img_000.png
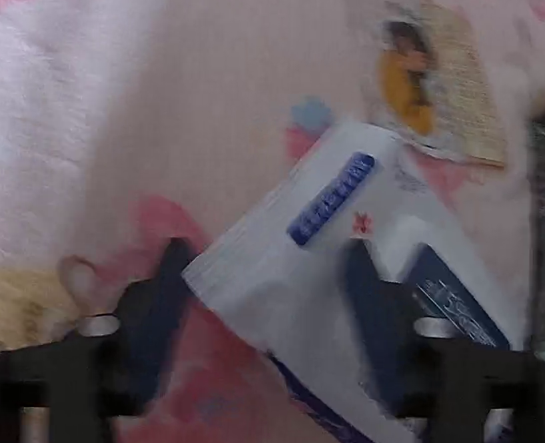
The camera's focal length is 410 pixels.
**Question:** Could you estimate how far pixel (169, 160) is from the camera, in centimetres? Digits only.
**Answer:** 12.3

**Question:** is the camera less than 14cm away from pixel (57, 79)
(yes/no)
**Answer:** yes

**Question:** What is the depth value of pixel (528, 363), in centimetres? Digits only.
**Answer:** 7.2

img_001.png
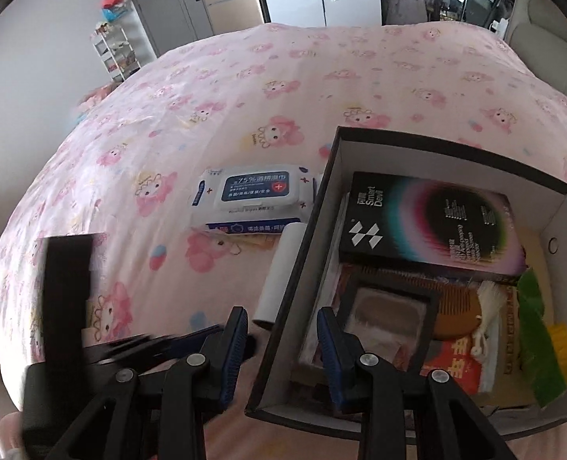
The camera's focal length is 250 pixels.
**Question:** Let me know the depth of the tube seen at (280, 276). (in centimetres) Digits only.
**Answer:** 20.5

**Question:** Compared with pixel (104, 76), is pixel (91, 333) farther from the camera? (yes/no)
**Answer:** no

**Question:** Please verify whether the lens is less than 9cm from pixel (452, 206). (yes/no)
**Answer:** no

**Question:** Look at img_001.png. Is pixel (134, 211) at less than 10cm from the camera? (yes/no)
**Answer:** no

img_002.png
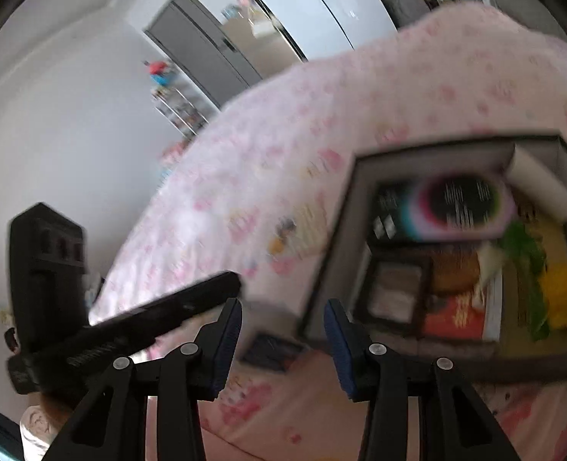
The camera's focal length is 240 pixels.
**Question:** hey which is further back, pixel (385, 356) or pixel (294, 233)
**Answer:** pixel (294, 233)

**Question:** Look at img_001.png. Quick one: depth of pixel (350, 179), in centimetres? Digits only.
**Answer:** 24.2

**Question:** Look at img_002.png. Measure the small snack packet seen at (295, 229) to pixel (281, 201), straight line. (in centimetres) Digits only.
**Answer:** 9.2

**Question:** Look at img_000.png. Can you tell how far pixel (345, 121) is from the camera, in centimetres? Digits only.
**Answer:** 15.8

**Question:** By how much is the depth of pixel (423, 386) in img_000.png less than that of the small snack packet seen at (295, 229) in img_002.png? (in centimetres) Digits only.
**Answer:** 33.7

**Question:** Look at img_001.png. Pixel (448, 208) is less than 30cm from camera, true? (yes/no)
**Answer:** yes

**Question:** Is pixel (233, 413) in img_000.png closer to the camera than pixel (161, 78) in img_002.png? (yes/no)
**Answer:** yes

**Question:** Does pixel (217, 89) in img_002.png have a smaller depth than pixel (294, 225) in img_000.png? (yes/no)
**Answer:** no

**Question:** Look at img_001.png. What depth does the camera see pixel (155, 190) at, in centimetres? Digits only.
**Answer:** 33.4

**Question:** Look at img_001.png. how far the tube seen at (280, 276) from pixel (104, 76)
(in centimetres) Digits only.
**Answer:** 266.7

